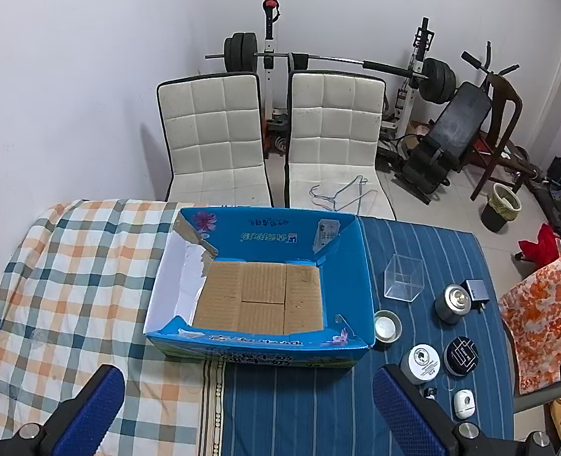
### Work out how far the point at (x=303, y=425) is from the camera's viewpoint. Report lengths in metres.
0.42 m.

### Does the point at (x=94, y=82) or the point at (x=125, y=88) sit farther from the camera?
The point at (x=125, y=88).

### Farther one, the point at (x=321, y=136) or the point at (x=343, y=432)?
The point at (x=321, y=136).

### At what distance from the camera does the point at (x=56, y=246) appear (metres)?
0.60 m.

